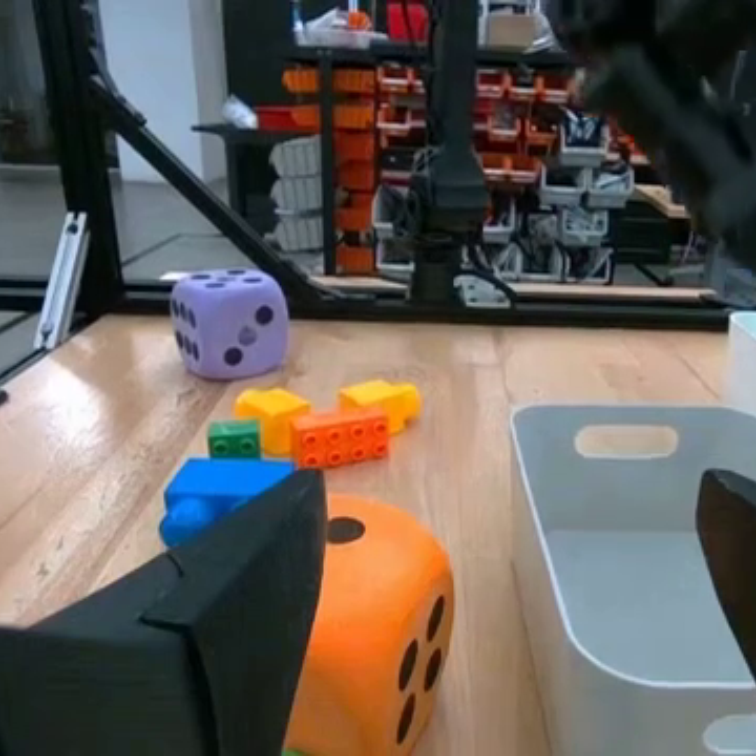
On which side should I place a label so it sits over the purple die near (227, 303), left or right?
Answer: Left.
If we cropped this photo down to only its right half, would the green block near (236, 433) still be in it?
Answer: No.
